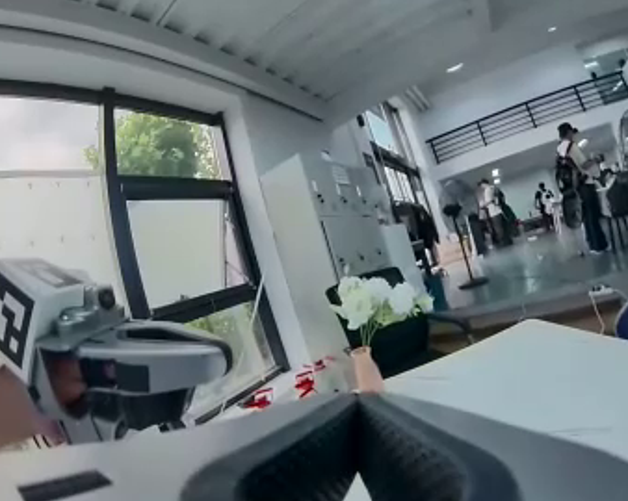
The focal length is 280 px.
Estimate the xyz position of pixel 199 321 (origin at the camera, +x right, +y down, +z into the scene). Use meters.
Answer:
(-0.809, 0.496, 1.913)

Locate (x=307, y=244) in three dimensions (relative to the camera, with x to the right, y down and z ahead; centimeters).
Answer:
(-4.4, -4.4, 188.0)

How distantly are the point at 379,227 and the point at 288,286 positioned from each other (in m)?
0.986

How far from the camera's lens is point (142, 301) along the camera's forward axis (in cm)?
150.4

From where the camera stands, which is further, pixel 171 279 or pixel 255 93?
pixel 255 93

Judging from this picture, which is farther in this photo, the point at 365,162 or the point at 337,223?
the point at 365,162

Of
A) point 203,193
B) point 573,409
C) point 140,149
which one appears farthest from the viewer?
point 203,193

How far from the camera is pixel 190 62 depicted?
5.667 ft

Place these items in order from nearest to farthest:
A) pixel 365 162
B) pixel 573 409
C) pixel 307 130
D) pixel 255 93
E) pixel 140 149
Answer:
pixel 573 409 → pixel 140 149 → pixel 255 93 → pixel 307 130 → pixel 365 162

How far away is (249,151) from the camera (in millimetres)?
2114

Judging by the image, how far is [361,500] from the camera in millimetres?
320

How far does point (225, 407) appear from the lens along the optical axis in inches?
67.28

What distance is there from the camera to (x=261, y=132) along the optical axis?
7.352 ft

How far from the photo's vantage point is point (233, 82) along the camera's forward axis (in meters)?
2.092

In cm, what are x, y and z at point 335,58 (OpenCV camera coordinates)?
(15.1, -180.6, 233.9)

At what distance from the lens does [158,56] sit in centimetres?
157.9

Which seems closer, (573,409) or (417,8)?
(573,409)

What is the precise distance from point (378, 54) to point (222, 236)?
222.5cm

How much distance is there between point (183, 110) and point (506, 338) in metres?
2.508

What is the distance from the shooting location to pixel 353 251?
1998 millimetres

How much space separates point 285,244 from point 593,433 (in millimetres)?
1895

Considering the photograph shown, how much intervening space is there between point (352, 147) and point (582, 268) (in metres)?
3.094

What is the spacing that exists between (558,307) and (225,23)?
134.53 inches
